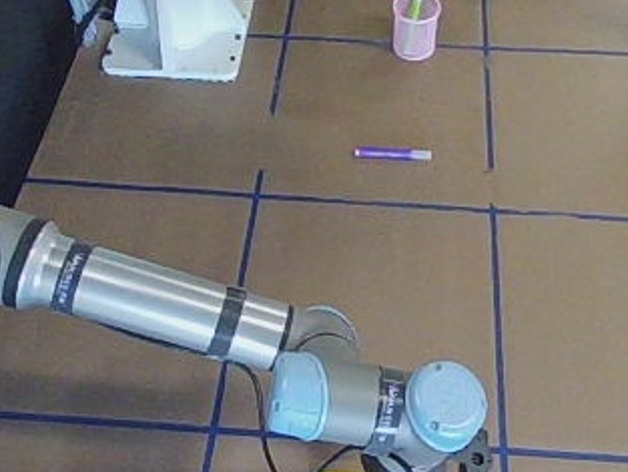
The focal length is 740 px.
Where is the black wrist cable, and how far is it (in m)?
(267, 464), 1.000 m
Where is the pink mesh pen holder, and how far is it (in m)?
(414, 27), 1.408 m
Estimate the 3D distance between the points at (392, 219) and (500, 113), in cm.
31.8
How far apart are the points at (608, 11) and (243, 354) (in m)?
1.142
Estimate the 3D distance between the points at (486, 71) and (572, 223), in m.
0.376
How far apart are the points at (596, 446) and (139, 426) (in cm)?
62.8
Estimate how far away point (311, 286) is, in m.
1.156
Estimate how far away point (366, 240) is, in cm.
120.1
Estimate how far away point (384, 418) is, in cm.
66.6
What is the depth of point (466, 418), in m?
0.654
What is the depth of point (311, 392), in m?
0.656
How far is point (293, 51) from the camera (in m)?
1.453
